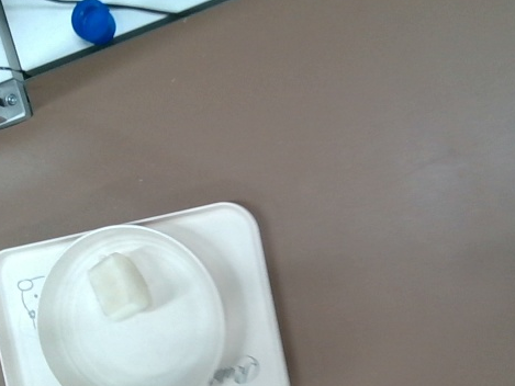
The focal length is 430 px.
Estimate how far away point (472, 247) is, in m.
0.40
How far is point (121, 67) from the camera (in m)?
0.44
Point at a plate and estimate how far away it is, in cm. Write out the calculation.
Location: (155, 360)
Opposite edges: (37, 321), (224, 321)
Size in the image = 224 - 37 = 187 px
Real size ≈ 20.0 cm
Depth = focal length × real size / size in the image = 430 × 20.0 / 187 = 46.0 cm
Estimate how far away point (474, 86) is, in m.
0.40
